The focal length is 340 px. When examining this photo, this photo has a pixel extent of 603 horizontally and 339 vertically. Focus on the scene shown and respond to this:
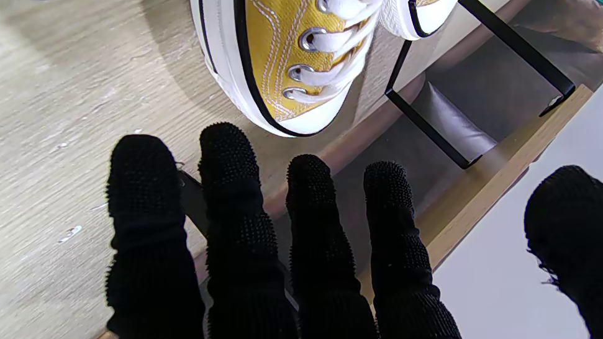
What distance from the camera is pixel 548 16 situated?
564mm

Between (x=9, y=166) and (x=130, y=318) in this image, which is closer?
(x=130, y=318)

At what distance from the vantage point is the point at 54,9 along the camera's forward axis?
0.362 ft

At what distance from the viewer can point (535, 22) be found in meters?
0.561

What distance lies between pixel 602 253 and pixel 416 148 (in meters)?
0.452

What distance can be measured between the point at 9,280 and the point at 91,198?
0.068 m

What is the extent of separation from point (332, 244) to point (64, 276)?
225 mm

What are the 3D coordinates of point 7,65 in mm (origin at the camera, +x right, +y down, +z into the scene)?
(-95, -34, 113)

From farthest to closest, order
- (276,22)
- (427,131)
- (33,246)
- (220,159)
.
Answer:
1. (427,131)
2. (33,246)
3. (276,22)
4. (220,159)

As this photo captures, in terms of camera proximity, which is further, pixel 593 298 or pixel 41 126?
pixel 41 126

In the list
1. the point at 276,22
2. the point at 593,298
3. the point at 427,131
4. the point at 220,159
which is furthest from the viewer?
the point at 427,131

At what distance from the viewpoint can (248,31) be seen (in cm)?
12.6

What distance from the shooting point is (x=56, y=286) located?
9.62 inches

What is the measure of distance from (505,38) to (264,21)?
24.0 cm

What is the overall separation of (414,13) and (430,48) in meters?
0.287

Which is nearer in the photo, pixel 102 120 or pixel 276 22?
pixel 276 22

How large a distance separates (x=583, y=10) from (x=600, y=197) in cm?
72.1

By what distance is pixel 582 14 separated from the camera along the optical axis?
0.564 m

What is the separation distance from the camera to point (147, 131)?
188 millimetres

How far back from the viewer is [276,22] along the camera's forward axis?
0.400 feet

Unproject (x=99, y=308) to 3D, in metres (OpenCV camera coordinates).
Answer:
(-0.194, 0.134, 0.333)

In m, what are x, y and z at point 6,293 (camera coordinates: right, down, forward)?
(-0.176, 0.074, 0.208)

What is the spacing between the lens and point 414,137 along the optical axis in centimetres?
49.8
